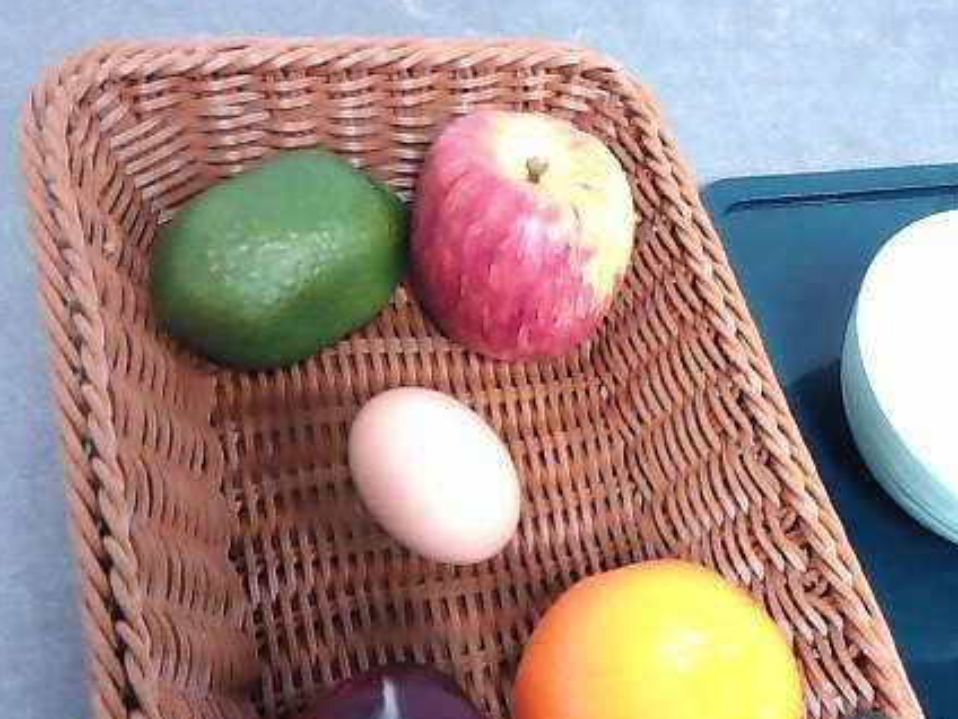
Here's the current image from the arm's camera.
A string stretched from the basket near (240, 584) to the egg near (432, 471) would measure 6.7 centimeters.
The red apple near (523, 222) is roughly 6.9 centimeters across.
The egg is roughly 5.8 centimeters across.
Along its longest axis, the green bumpy fruit measures 8.1 centimeters.
